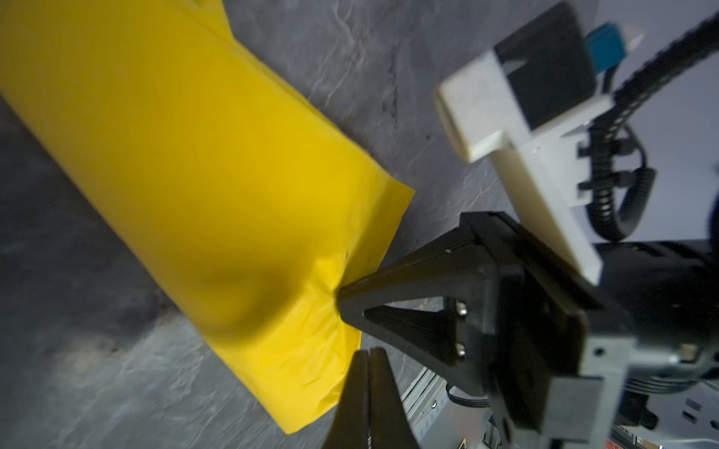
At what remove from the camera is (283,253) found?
0.108 m

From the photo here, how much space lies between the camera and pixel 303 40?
0.093m

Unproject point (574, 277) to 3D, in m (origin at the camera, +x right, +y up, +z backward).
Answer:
(0.074, -0.019, -0.088)

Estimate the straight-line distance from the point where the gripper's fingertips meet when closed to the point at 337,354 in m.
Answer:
0.049

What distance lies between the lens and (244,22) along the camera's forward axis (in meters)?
0.080

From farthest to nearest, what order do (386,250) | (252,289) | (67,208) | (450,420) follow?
(450,420), (386,250), (252,289), (67,208)

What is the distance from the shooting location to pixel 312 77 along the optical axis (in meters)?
0.099

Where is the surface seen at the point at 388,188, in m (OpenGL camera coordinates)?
(0.014, 0.016, -0.138)

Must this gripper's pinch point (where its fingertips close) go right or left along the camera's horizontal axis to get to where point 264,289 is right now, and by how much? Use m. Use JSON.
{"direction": "left", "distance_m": 0.040}

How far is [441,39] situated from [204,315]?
0.169 metres

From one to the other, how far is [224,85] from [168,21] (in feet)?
0.057

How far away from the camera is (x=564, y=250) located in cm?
9.4

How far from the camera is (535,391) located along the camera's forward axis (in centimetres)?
8.9

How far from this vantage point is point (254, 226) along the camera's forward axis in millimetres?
97

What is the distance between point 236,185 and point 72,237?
1.70 inches

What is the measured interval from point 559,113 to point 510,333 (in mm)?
81

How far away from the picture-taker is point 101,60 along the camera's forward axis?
0.201 ft

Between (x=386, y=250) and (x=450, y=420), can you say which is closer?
(x=386, y=250)

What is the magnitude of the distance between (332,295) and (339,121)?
8.1 centimetres

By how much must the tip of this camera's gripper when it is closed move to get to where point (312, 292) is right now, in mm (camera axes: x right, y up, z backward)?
(-24, 19, -26)

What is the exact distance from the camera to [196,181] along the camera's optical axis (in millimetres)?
81

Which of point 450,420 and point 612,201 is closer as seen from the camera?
point 612,201

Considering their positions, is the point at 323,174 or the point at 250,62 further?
the point at 323,174

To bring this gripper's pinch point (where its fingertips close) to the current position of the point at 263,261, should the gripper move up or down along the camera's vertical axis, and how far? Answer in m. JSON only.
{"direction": "up", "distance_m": 0.036}

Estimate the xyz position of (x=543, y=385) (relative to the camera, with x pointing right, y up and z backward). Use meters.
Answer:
(0.060, -0.051, -0.084)

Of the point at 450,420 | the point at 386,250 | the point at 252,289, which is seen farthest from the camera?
the point at 450,420

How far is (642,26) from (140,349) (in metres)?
0.542
